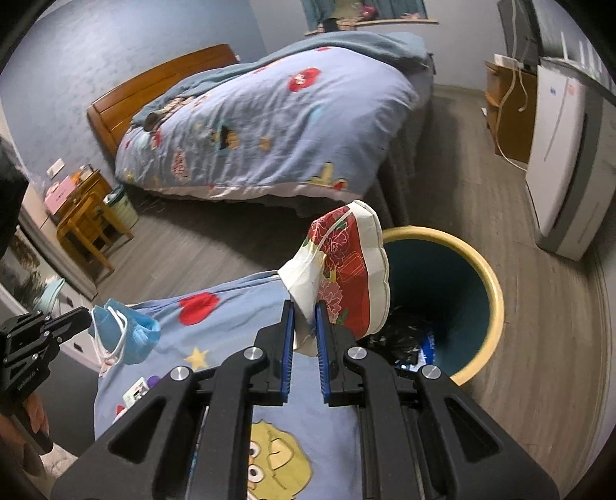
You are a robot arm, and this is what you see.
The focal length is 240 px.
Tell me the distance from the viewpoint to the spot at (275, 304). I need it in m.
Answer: roughly 0.363 m
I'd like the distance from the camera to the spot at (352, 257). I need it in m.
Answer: roughly 0.134 m
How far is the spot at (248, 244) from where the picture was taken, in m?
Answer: roughly 0.860 m
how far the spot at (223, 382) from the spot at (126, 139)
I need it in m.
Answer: roughly 1.975 m
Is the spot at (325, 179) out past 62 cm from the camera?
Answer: no
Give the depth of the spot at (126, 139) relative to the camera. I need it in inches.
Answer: roughly 49.0 in
